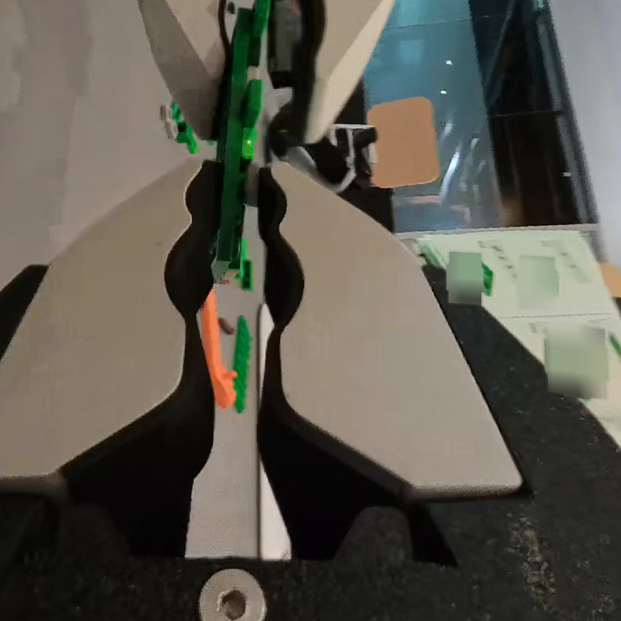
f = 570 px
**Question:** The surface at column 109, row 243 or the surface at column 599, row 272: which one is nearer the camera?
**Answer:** surface at column 109, row 243

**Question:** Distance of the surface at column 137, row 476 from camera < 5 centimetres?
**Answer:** no

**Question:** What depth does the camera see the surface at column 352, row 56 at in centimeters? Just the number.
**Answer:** 14.1

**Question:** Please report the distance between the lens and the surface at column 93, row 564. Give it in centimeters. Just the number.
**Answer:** 5.4

